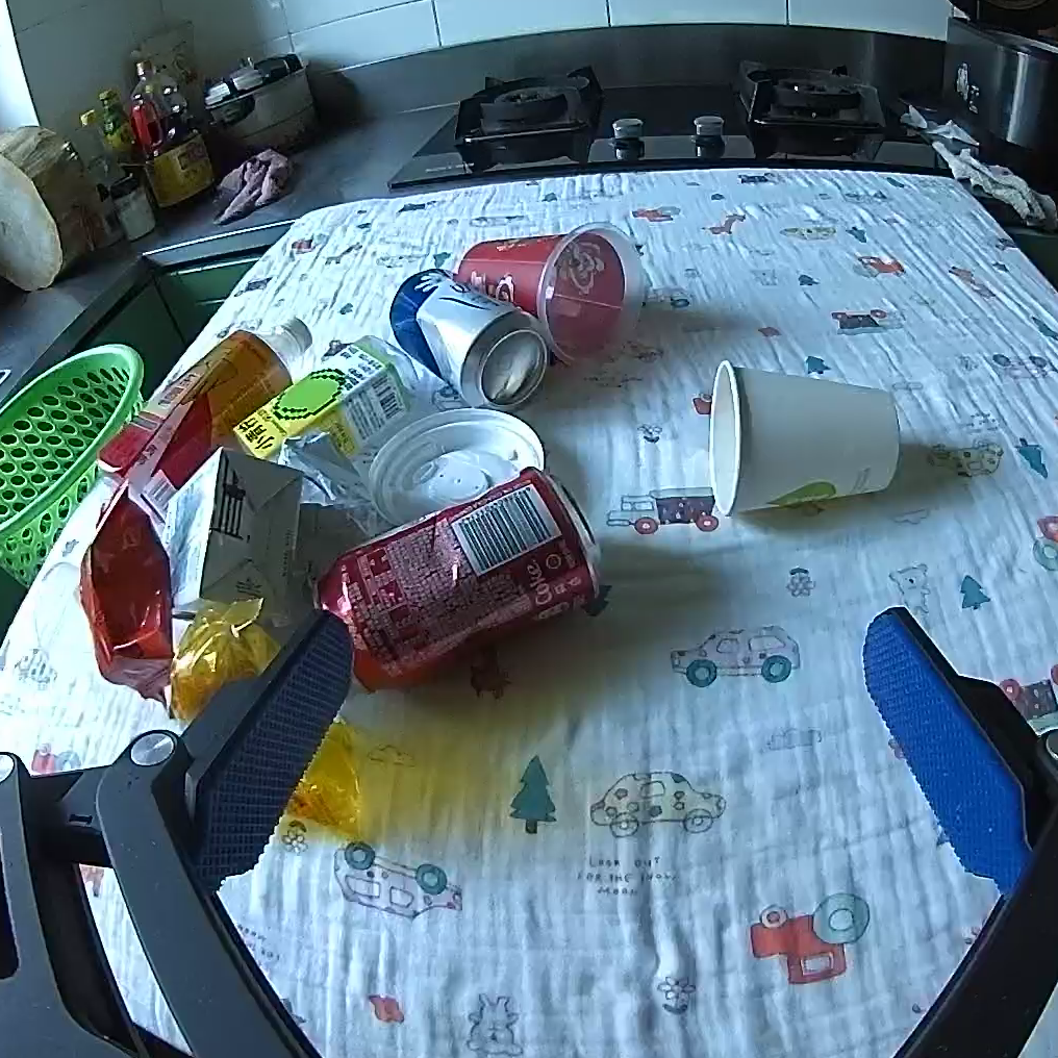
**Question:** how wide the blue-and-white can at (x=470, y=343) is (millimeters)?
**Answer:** 53 millimeters

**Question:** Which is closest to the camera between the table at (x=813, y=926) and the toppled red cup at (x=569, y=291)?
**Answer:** The table

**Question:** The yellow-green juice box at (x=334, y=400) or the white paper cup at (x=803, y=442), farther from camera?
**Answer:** The yellow-green juice box

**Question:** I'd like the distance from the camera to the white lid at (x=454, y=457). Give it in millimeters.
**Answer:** 362 millimeters

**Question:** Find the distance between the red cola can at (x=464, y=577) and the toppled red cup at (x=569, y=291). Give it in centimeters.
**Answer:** 20.7 centimeters

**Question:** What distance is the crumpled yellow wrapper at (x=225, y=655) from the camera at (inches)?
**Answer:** 7.2 inches

